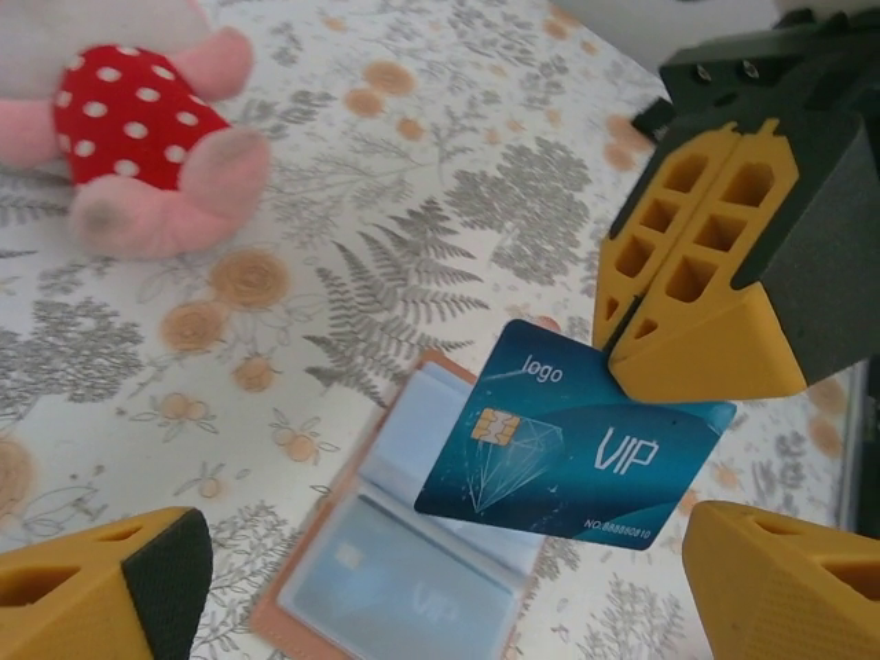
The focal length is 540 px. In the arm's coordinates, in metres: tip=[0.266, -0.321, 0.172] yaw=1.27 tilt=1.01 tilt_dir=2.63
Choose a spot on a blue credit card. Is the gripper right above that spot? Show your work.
Blue credit card: pixel (552, 454)
Going straight down, the gripper lands at: (328, 601)
Offset right in the picture ≈ 0.038 m
Offset up in the picture ≈ 0.026 m
Picture right, in the arm's axes = (cos(yaw), sin(yaw)) = (cos(1.27), sin(1.27)) = (0.296, 0.955)
Picture up, in the arm's axes = (-sin(yaw), cos(yaw)) = (-0.955, 0.296)
Move = offset right · picture right + offset up · picture up = 0.038 · (0.296, 0.955) + 0.026 · (-0.955, 0.296) = (-0.014, 0.044) m
New position = tip + move = (0.266, -0.321) + (-0.014, 0.044) = (0.252, -0.277) m
Distance to move = √((-0.014)² + 0.044²) = 0.046 m
Lined up (within 0.02 m)? 0.046 ≥ 0.02, so no
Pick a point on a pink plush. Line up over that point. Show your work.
Pink plush: pixel (112, 81)
Going straight down, the gripper lands at: (328, 601)
Offset right in the picture ≈ -0.128 m
Offset up in the picture ≈ 0.209 m
Picture right, in the arm's axes = (cos(yaw), sin(yaw)) = (cos(1.27), sin(1.27)) = (0.296, 0.955)
Picture up, in the arm's axes = (-sin(yaw), cos(yaw)) = (-0.955, 0.296)
Move = offset right · picture right + offset up · picture up = -0.128 · (0.296, 0.955) + 0.209 · (-0.955, 0.296) = (-0.237, -0.060) m
New position = tip + move = (0.266, -0.321) + (-0.237, -0.060) = (0.029, -0.381) m
Distance to move = √((-0.237)² + (-0.060)²) = 0.244 m
Lined up to begin with (within 0.02 m)? 0.244 ≥ 0.02, so no
